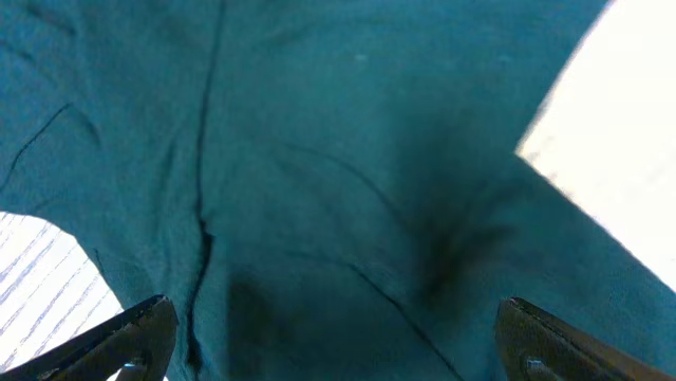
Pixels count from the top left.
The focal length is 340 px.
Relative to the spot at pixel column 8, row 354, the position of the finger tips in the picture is higher.
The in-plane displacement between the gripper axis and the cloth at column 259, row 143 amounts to 3.3cm to the left and 2.8cm up.
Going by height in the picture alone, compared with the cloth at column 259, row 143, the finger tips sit lower.
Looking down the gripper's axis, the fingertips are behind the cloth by 7.0cm.
